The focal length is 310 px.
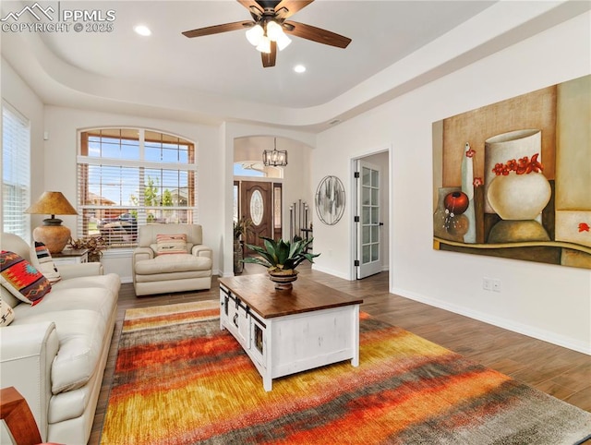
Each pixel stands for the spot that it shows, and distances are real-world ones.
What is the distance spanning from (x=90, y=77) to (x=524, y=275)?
18.8 feet

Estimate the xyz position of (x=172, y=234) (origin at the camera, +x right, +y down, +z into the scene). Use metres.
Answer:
(-2.04, 0.21, 5.11)

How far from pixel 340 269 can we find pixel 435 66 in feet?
11.5

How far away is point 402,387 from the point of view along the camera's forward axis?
2004mm

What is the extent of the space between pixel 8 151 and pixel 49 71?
1.07 m

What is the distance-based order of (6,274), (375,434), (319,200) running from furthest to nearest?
(319,200), (6,274), (375,434)

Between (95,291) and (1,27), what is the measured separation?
2.62m

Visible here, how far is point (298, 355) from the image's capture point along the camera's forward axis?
2080 millimetres

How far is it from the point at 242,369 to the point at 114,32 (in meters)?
3.58

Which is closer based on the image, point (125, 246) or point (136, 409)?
point (136, 409)

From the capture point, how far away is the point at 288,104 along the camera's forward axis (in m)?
5.45

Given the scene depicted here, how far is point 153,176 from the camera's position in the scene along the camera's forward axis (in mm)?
5473

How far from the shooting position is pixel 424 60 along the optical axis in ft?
11.7

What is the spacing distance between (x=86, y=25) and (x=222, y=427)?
387 cm

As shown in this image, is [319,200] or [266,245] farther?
[319,200]

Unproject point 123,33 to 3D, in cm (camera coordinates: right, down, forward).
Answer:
(-183, -200, 328)

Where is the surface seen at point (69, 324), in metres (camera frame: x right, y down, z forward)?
(-1.27, 0.57, 1.74)

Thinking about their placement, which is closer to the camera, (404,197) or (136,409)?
(136,409)

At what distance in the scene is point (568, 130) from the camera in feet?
8.57

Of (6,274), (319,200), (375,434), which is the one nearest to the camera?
(375,434)

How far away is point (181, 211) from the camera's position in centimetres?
572

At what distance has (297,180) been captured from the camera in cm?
906

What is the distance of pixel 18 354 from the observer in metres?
1.27
